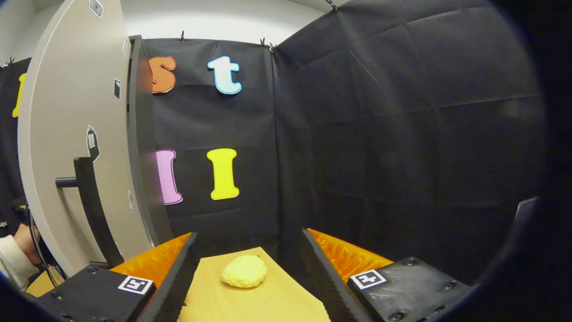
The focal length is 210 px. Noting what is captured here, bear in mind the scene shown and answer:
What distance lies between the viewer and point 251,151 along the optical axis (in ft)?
3.166

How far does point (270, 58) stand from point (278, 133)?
506 millimetres

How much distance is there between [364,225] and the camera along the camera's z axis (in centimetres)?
64.9

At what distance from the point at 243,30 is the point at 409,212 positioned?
1310 mm

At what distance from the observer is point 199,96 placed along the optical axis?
820mm

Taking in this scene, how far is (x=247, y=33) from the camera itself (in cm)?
97.7

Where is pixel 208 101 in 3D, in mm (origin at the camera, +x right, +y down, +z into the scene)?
(-354, -310, 845)

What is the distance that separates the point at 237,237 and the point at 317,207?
1.453 feet

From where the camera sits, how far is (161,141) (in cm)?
74.3

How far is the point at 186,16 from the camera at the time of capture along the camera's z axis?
0.791 m

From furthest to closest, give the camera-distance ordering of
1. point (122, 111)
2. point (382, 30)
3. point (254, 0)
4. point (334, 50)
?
point (254, 0) > point (334, 50) > point (382, 30) > point (122, 111)

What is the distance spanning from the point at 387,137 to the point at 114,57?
70.8 cm

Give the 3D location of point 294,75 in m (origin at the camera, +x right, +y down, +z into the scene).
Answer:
(0.054, -0.444, 0.867)

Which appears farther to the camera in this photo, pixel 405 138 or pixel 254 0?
pixel 254 0

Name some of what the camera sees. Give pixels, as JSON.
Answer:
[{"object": "door", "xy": [75, 125]}, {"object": "wooden table", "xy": [245, 320]}]

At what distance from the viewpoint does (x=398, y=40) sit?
0.451 metres

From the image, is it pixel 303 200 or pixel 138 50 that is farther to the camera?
pixel 303 200

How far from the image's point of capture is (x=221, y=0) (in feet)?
2.957
